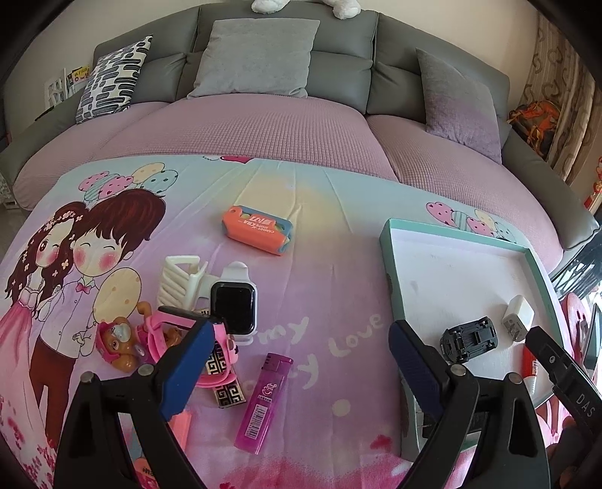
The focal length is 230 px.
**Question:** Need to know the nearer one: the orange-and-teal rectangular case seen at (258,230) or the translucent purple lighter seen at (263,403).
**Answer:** translucent purple lighter

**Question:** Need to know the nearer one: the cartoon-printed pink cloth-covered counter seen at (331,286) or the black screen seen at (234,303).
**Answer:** black screen

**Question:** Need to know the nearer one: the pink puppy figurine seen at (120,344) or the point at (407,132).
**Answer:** pink puppy figurine seen at (120,344)

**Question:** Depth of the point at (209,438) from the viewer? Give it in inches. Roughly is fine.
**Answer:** 5

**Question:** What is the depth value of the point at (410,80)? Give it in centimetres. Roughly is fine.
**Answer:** 61

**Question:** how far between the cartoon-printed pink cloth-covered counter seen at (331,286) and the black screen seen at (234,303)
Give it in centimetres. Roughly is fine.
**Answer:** 9

